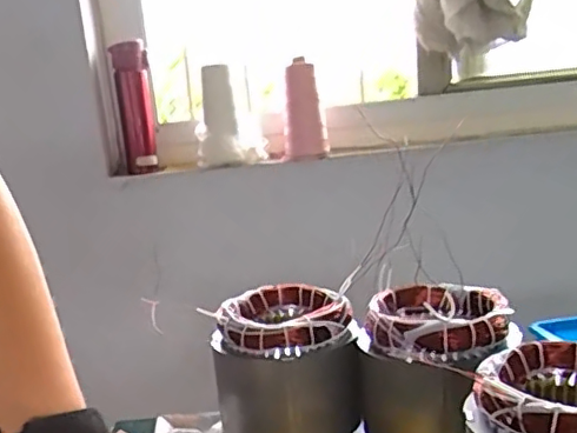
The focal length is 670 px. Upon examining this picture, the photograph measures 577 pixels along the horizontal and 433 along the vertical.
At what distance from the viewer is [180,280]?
120.2cm

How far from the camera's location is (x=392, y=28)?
1.203m

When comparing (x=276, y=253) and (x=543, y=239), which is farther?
(x=543, y=239)

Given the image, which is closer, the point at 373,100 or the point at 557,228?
the point at 373,100

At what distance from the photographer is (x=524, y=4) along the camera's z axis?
105.2 centimetres

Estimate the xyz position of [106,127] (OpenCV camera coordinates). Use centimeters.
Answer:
(-32.1, -15.5, 119.9)

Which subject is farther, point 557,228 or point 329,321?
point 557,228

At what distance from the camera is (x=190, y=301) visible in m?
1.204

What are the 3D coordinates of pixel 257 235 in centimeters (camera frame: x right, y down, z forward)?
(-5.5, 3.5, 117.3)

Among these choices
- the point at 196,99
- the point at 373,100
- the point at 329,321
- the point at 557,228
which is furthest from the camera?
the point at 557,228

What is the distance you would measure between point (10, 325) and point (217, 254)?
860 millimetres

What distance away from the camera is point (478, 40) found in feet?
3.558

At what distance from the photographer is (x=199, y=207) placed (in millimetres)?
1194

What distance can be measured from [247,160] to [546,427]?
822 millimetres

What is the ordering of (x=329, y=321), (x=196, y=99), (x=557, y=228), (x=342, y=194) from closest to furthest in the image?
(x=329, y=321)
(x=342, y=194)
(x=196, y=99)
(x=557, y=228)

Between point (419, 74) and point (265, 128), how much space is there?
28.5cm

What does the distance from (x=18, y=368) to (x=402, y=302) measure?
1.483 feet

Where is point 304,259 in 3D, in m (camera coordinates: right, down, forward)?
(0.027, 0.074, 1.145)

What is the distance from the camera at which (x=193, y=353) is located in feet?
3.991

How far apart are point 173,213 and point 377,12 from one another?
50.2cm

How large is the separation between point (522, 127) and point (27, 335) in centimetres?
109.4

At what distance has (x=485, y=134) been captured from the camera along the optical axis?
4.097ft

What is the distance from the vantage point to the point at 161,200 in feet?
3.969
